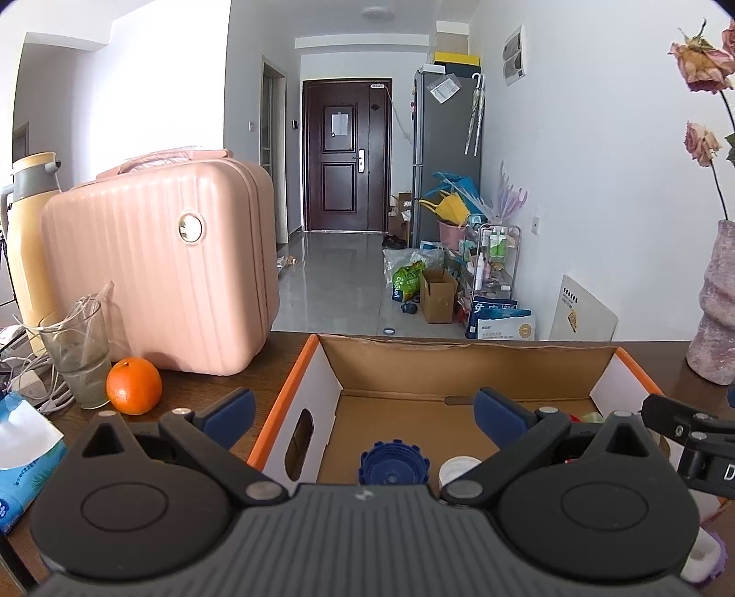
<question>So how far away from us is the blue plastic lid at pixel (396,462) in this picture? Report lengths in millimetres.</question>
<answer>249 mm</answer>
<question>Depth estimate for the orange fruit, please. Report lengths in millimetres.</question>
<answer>280 mm</answer>
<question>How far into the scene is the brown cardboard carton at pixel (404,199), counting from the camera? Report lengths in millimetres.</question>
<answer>3790 mm</answer>
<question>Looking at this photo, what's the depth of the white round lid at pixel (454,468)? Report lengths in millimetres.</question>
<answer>239 mm</answer>
